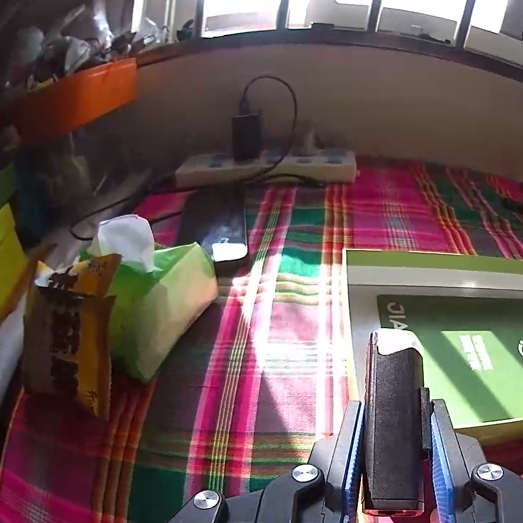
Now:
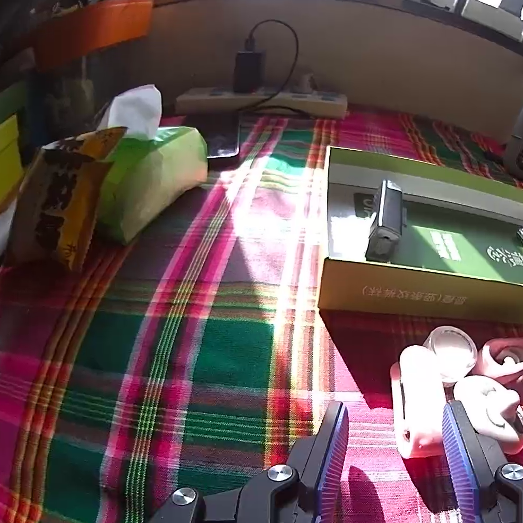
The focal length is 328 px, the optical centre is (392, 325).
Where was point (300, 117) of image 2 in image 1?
[308, 185]
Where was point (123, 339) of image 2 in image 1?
[171, 497]
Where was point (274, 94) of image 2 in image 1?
[278, 160]
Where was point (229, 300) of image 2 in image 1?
[267, 455]
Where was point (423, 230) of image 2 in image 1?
[452, 335]
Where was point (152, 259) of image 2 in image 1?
[179, 404]
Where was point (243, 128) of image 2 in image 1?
[250, 208]
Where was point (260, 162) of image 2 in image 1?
[272, 263]
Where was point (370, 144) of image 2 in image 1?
[386, 216]
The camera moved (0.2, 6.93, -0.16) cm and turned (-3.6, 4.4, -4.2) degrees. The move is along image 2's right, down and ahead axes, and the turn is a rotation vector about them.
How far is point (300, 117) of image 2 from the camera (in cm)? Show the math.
Match in image 1: (308, 185)
Lens distortion: too large to triangulate
Depth by eye ~ 36.1 cm
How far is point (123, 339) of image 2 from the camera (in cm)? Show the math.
Match in image 1: (171, 497)
Lens distortion: too large to triangulate
Depth by eye ~ 12.7 cm
